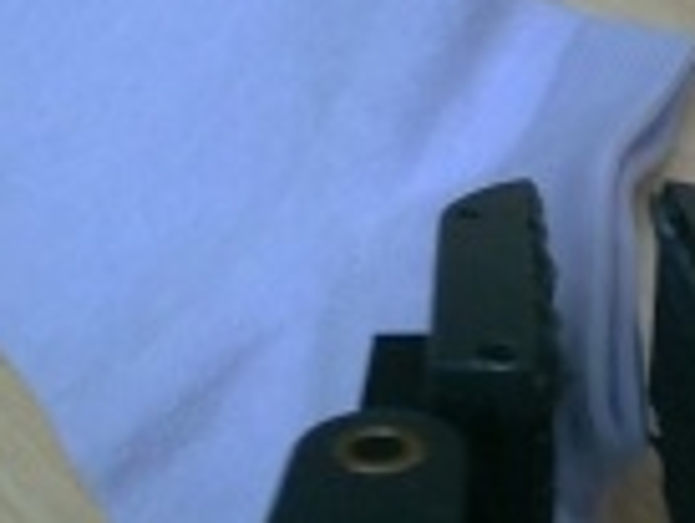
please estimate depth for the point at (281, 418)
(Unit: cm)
Estimated at 12.3 cm.
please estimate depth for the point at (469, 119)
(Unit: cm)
Estimated at 14.3 cm.
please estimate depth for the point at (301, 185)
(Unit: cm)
Estimated at 14.4 cm.
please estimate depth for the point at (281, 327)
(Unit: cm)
Estimated at 12.8 cm.
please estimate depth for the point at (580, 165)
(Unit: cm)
Estimated at 12.2 cm.
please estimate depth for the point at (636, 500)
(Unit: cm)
Estimated at 10.4 cm.
